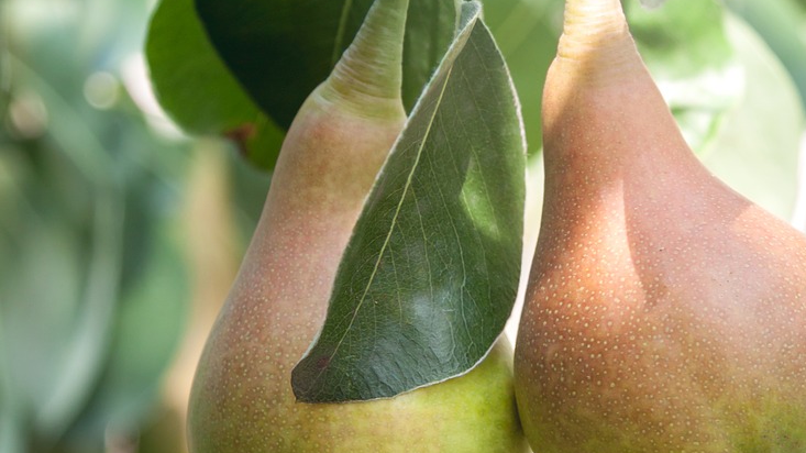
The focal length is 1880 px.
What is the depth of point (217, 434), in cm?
35.4
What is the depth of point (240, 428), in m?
0.35
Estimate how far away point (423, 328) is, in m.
0.35
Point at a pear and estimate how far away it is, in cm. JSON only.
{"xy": [274, 317], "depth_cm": 36.0}
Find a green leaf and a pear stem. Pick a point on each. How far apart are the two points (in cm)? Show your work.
Green leaf: at (431, 240), depth ≈ 35.2 cm
Pear stem: at (387, 10), depth ≈ 37.5 cm
Difference across the image ≈ 4.4 cm
Depth difference = 37.5 − 35.2 = 2.3 cm
Straight-line distance = √(difference across the image² + depth difference²) = √(4.4² + 2.3²) = 5.0 cm
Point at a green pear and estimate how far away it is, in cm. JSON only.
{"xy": [668, 310], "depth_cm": 34.0}
